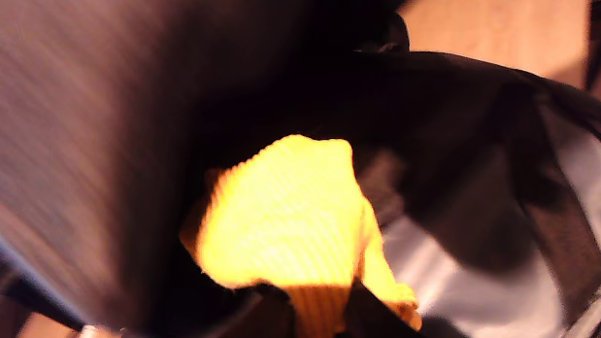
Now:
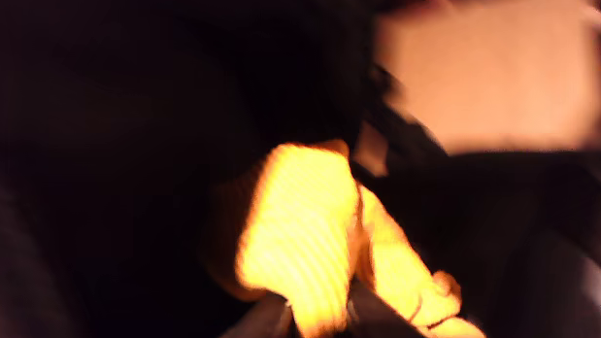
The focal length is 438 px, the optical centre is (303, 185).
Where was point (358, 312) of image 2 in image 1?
on the gripper
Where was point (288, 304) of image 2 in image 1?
moved
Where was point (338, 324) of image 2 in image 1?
moved
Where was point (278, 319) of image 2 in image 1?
on the gripper
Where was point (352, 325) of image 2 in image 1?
on the gripper
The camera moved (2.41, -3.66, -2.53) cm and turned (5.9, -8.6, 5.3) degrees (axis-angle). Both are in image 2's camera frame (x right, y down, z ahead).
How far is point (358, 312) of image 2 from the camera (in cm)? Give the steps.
In image 1: it moves with the camera, so can't triangulate
Depth by eye: about 10.0 cm
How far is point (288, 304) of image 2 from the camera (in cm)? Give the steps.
In image 1: it moved, so can't triangulate
Depth by eye: about 10.6 cm
